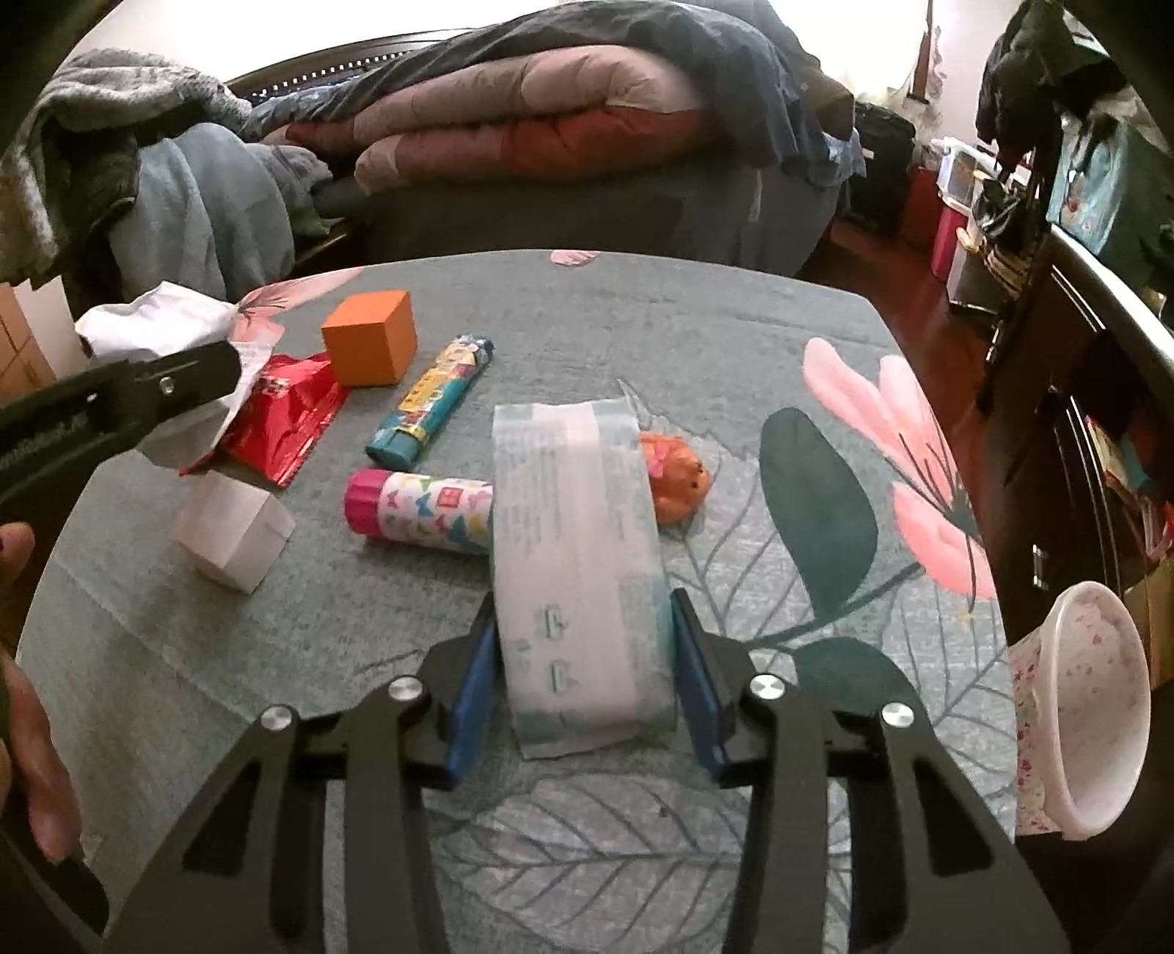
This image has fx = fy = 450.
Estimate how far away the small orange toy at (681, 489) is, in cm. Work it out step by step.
Physical span: about 2.9 cm
Endpoints: (670, 435), (688, 522)
Span in pixels = sqrt((688 - 670)^2 + (522 - 435)^2) = 89 px
Depth = focal length * physical span / span in pixels = 450 * 2.9 / 89 = 14.7 cm
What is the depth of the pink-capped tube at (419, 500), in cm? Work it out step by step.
Physical span: about 2.3 cm
Endpoints: (413, 546), (423, 474)
Span in pixels = sqrt((423 - 413)^2 + (546 - 474)^2) = 73 px
Depth = focal length * physical span / span in pixels = 450 * 2.3 / 73 = 14.2 cm
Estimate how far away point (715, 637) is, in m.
0.091
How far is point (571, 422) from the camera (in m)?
0.118
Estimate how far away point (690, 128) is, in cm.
34.0
